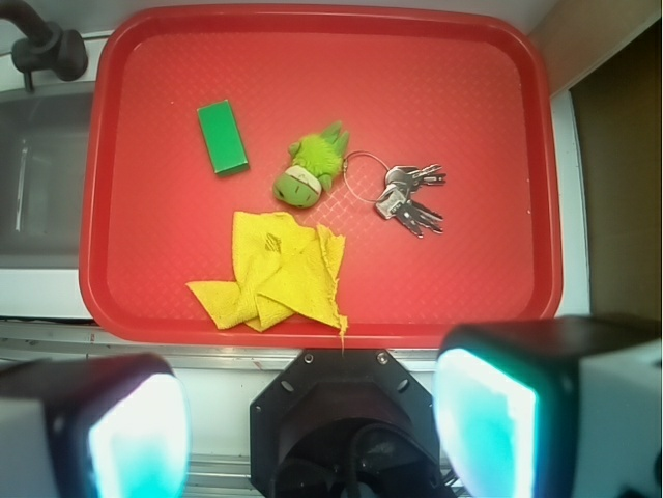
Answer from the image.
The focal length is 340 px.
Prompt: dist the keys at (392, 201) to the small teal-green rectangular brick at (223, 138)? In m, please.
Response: Around 0.154 m.

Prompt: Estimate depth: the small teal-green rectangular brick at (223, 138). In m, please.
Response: 0.290 m from the camera.

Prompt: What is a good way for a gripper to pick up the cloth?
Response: Pinch a raised fold and lift.

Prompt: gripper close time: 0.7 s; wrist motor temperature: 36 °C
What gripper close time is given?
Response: 0.7 s

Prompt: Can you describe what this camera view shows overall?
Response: A tray holds a bunch of keys on a ring, a small fuzzy toy, a plain rectangular block and a crumpled cloth. Part of a sink and a dark tap can be seen at the left. Gripper parts with bright bluish-white glowing areas are at the bottom of the view.

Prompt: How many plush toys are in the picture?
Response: One

